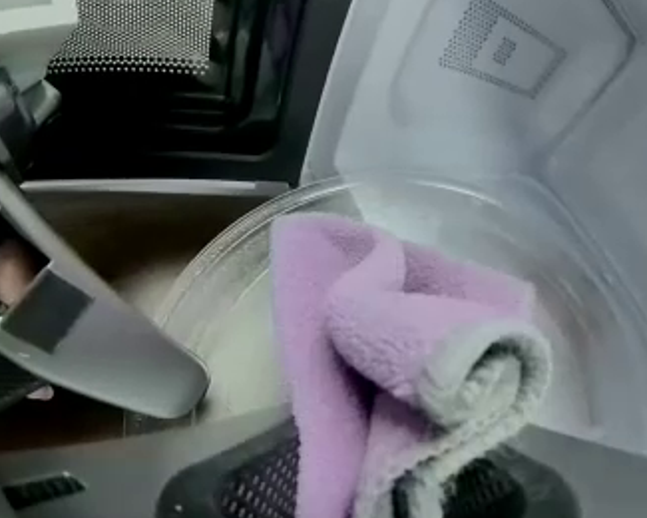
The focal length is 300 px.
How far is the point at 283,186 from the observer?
20.8 centimetres

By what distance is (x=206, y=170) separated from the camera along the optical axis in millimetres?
185

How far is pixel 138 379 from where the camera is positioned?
82 mm

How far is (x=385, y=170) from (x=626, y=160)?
250 mm

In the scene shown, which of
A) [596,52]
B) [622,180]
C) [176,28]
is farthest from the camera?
[622,180]

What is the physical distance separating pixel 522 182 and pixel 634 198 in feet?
0.380

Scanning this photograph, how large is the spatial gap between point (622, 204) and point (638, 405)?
195 millimetres

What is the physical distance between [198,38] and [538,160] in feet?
1.056

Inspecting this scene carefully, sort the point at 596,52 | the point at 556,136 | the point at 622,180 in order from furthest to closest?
the point at 556,136 > the point at 622,180 > the point at 596,52

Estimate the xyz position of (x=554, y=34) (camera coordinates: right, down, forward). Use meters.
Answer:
(0.173, -0.180, 0.159)

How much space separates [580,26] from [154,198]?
34.3 cm

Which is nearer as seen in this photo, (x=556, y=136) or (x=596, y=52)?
(x=596, y=52)

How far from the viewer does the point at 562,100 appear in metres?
0.213

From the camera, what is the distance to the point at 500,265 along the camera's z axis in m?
0.174

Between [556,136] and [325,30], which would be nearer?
[325,30]

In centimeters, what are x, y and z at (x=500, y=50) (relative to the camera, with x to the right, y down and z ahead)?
(12.5, -15.7, 17.1)

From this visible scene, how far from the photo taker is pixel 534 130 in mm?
241

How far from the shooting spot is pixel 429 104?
19.4cm

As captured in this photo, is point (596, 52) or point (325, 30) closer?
point (325, 30)

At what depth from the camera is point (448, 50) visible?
16.5 centimetres

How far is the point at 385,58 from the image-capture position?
13.5 centimetres

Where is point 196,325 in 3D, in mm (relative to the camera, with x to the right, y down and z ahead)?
(-61, 31, 140)

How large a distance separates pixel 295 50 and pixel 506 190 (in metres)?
0.216
